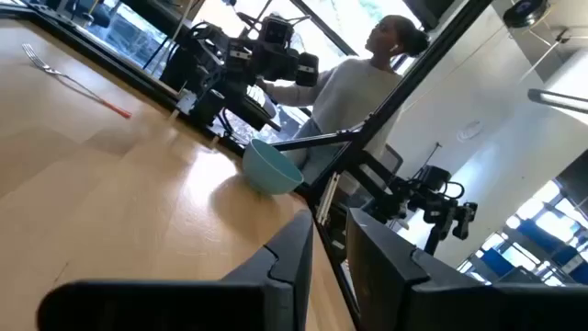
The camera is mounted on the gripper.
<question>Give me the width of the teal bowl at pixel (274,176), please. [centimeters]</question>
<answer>Approximately 13.4 cm.</answer>
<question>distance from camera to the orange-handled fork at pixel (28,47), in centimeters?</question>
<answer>Approximately 47.9 cm.</answer>
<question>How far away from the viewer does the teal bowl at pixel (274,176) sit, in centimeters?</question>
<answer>Approximately 63.5 cm.</answer>
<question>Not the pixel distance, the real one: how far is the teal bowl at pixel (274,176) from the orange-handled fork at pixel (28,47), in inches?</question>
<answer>Approximately 18.5 in.</answer>
